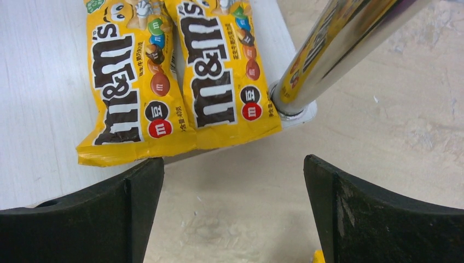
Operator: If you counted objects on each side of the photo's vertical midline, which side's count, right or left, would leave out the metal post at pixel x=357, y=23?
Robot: left
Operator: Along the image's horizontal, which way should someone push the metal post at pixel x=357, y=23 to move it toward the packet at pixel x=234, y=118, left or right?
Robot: left
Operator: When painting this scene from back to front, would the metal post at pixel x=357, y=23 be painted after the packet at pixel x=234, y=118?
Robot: yes
